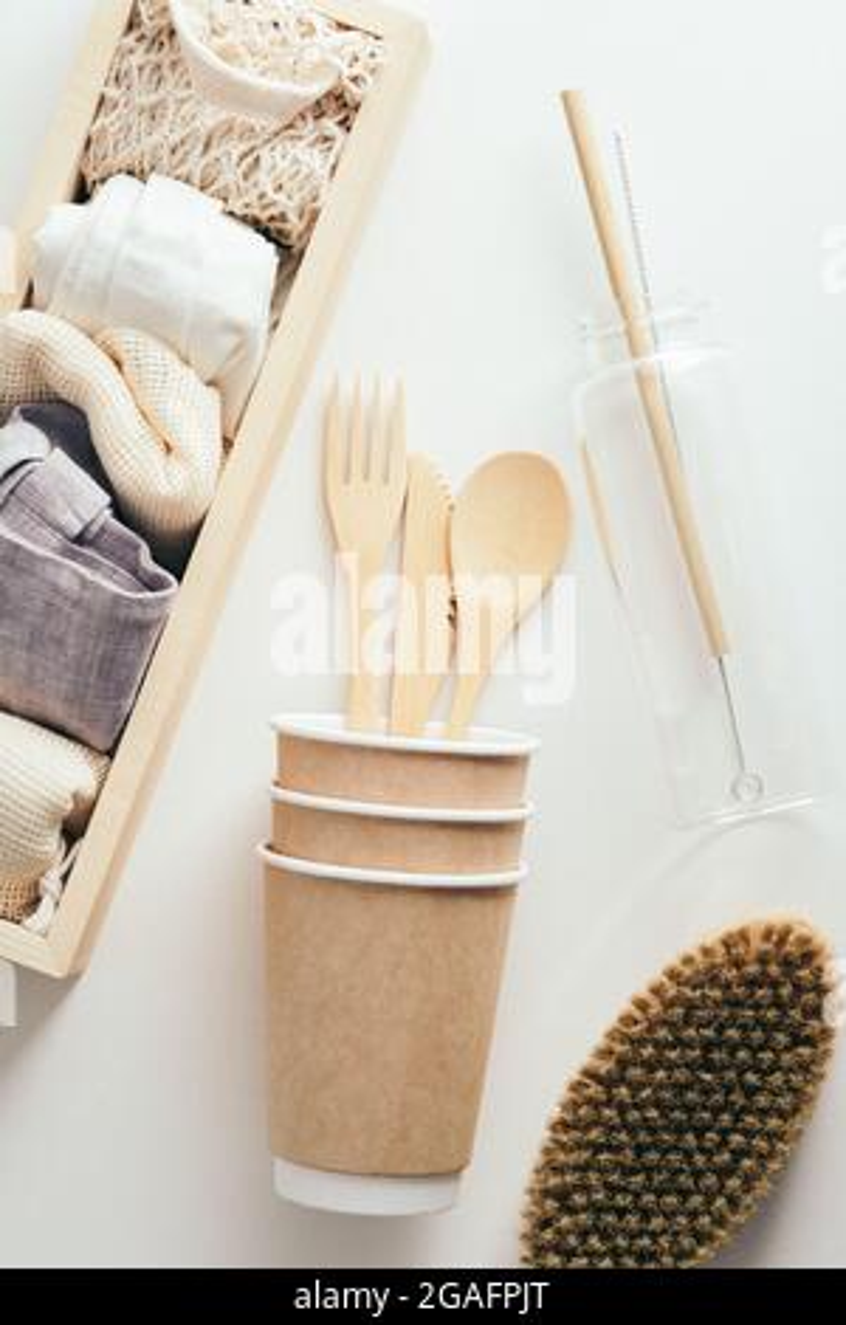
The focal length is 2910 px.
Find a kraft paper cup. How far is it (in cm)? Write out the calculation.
Position in the image: (379, 1030)
Opposite edges: (365, 1213), (390, 872)
Size in the image = √((390 − 365)² + (1213 − 872)²) = 342 px
True size ≈ 10.4 cm
Distance = focal length × true size / size in the image = 2910 × 10.4 / 342 = 88.5 cm
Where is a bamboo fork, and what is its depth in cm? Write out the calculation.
Position in the image: (365, 517)
Opposite edges: (359, 381), (362, 728)
Size in the image = √((362 − 359)² + (728 − 381)²) = 347 px
True size ≈ 11.3 cm
Distance = focal length × true size / size in the image = 2910 × 11.3 / 347 = 94.8 cm
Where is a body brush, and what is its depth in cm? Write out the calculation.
Position in the image: (686, 1106)
Opposite edges: (568, 1267), (816, 934)
Size in the image = √((816 − 568)² + (1267 − 934)²) = 415 px
True size ≈ 12.9 cm
Distance = focal length × true size / size in the image = 2910 × 12.9 / 415 = 90.5 cm
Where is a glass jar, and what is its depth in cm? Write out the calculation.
Position in the image: (695, 570)
Opposite edges: (650, 317), (751, 813)
Size in the image = √((751 − 650)² + (813 − 317)²) = 506 px
True size ≈ 16.5 cm
Distance = focal length × true size / size in the image = 2910 × 16.5 / 506 = 94.9 cm
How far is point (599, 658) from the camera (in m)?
0.956
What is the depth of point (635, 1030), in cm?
90.6
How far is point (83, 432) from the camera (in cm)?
90.1
